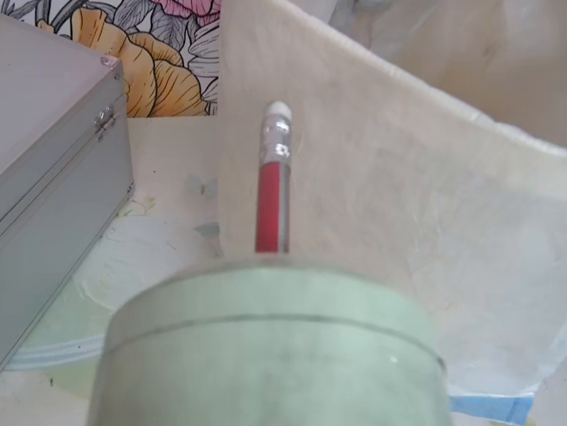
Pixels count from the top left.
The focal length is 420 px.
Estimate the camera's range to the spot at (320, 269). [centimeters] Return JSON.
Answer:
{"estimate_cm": 6}
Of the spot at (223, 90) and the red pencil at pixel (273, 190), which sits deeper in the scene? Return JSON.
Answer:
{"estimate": "spot at (223, 90)"}
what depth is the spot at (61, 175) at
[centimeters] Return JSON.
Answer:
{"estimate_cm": 35}
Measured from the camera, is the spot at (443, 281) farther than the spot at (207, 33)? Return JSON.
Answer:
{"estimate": false}
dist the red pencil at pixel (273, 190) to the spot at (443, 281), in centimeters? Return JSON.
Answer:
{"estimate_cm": 16}
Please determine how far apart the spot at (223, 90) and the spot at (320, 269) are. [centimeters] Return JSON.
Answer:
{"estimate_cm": 22}
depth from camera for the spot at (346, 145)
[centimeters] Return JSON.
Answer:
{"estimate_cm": 20}
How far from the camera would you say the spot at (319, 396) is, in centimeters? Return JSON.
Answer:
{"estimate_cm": 5}
